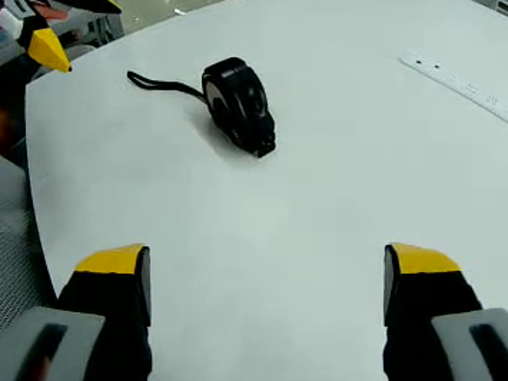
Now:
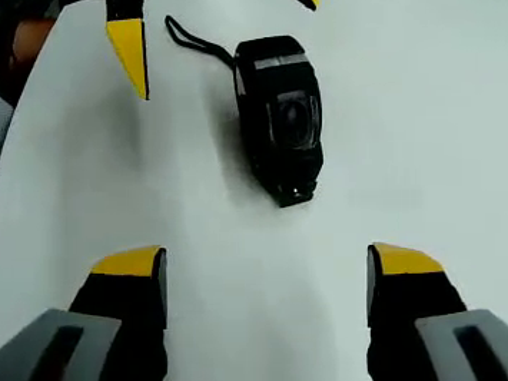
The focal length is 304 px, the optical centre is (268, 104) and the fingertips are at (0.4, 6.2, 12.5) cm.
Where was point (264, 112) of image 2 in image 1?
[234, 99]
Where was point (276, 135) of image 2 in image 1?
[245, 109]
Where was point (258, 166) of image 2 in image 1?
[237, 136]
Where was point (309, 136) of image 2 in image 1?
[262, 108]
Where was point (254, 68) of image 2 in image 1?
[221, 77]
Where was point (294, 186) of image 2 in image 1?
[262, 140]
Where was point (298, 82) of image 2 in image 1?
[248, 78]
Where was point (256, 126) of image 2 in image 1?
[232, 109]
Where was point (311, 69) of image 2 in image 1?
[252, 70]
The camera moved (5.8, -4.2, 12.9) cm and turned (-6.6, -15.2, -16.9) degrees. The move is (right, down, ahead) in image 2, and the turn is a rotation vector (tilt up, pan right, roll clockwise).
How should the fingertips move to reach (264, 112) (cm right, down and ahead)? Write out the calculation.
Match in image 1: (234, 99)
Lens distortion: small
With the camera's turn undone = (234, 99) rotated by (6.6, 15.2, 16.9) degrees = (322, 66)
Shift in x = 322 - 264 = 58 px
Pixels from centre = 322 - 268 = 54 px
Depth = (focal length * move right - pixels from centre * move ahead) / shift = (304 * 5.8 - 54 * 12.9) / 58 = (1763.2 - 696.6) / 58 = 1066.6 / 58 = 18.4 cm
Right of the camera = (x - centre x) * depth / focal length = (264 - 268) * 18.4 / 304 = -0.2 cm
Down from the camera = (y - centre y) * depth / focal length = (112 - 104) * 18.4 / 304 = 0.5 cm
From the fingertips = (right, down, depth) - fingertips = (-0.2, 0.5, 18.4) - (0.4, 6.2, 12.5) = (-0.6, -5.7, 5.9) cm
Between the fingers? no
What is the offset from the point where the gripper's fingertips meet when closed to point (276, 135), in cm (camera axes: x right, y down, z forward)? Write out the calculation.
Match in image 1: (245, 109)
Lens distortion: small
With the camera's turn undone = (245, 109) rotated by (6.6, 15.2, 16.9) degrees = (330, 79)
Shift in y = 79 - 135 = -56 px
Pixels from centre = 79 - 104 = -25 px
Depth = (focal length * move down - pixels from centre * move ahead) / shift = (304 * (-4.2) - (-25) * 12.9) / (-56) = (-1276.8 - (-322.5)) / (-56) = -954.3 / (-56) = 17.0 cm
Right of the camera = (x - centre x) * depth / focal length = (276 - 268) * 17.0 / 304 = 0.4 cm
Down from the camera = (y - centre y) * depth / focal length = (135 - 104) * 17.0 / 304 = 1.7 cm
From the fingertips = (right, down, depth) - fingertips = (0.4, 1.7, 17.0) - (0.4, 6.2, 12.5) = (0.0, -4.5, 4.5) cm
Between the fingers? no
